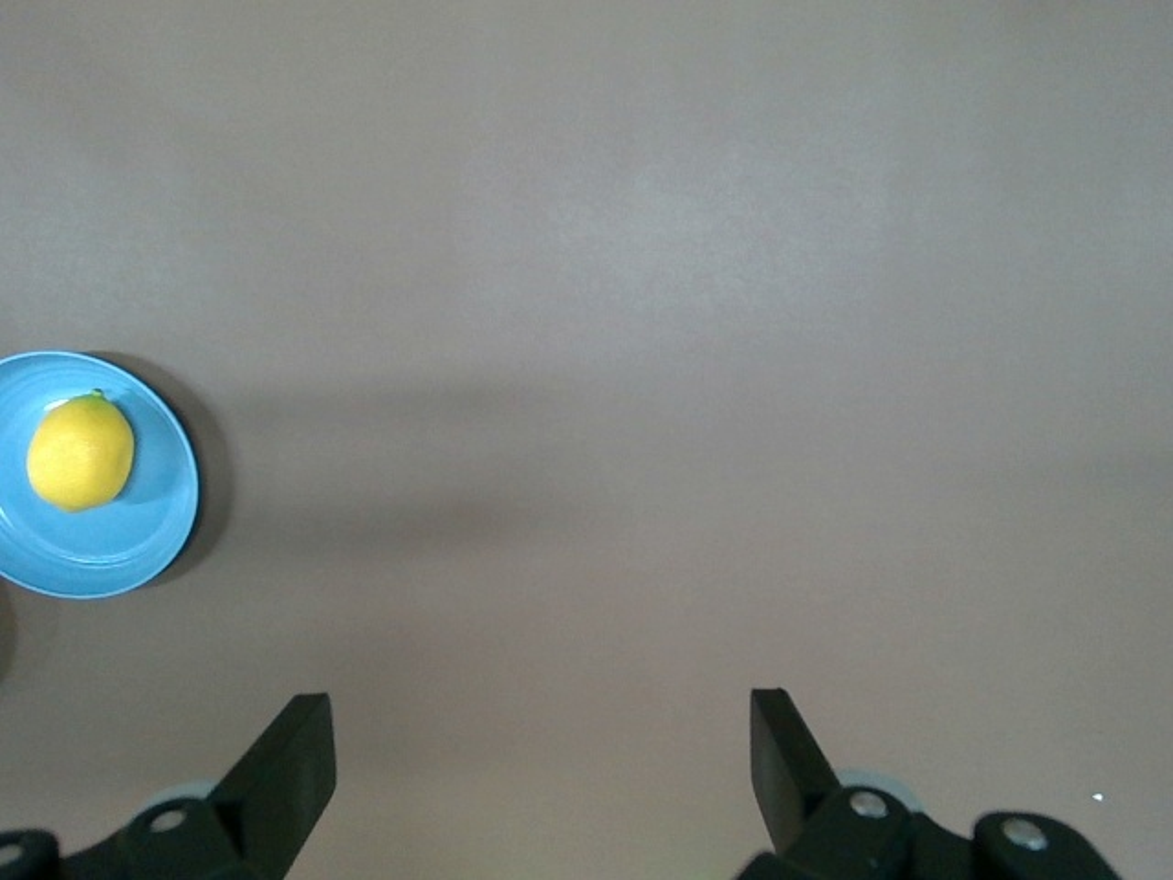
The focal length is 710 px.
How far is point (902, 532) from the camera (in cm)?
60.0
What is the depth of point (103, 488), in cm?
52.6
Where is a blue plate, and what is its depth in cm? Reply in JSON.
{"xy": [99, 550], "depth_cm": 57.7}
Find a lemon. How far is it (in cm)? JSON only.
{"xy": [79, 462], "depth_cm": 51.0}
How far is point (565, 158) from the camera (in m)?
0.538
